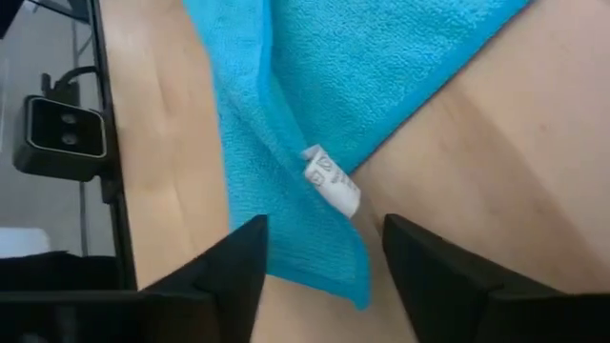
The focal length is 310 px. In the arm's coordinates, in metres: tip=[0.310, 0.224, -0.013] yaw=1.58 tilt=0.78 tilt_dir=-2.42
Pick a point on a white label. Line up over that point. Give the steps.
White label: at (333, 181)
Going straight down, the gripper lands at: (344, 225)
Gap right in the image ≈ 0.001 m
Gap up in the image ≈ 0.016 m
Image right, in the arm's axes = (cos(yaw), sin(yaw)) = (cos(1.58), sin(1.58)) = (-0.009, 1.000)
Image up, in the arm's axes = (-sin(yaw), cos(yaw)) = (-1.000, -0.009)
Move = gap right * image right + gap up * image up = 0.001 * (-0.009, 1.000) + 0.016 * (-1.000, -0.009) = (-0.016, 0.001) m
New position = tip + move = (0.310, 0.224) + (-0.016, 0.001) = (0.294, 0.225) m
Length of the move = sqrt((-0.016)^2 + 0.001^2) = 0.016 m
Lined up to begin with (within 0.02 m)? 0.016 < 0.02, so yes
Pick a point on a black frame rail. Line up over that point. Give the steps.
Black frame rail: at (112, 145)
Going straight down, the gripper lands at: (344, 225)
Gap right in the image ≈ -0.182 m
Gap up in the image ≈ 0.061 m
Image right, in the arm's axes = (cos(yaw), sin(yaw)) = (cos(1.58), sin(1.58)) = (-0.009, 1.000)
Image up, in the arm's axes = (-sin(yaw), cos(yaw)) = (-1.000, -0.009)
Move = gap right * image right + gap up * image up = -0.182 * (-0.009, 1.000) + 0.061 * (-1.000, -0.009) = (-0.059, -0.183) m
New position = tip + move = (0.310, 0.224) + (-0.059, -0.183) = (0.251, 0.041) m
Length of the move = sqrt((-0.059)^2 + (-0.183)^2) = 0.192 m
Lined up to begin with (within 0.02 m)? 0.192 >= 0.02, so no
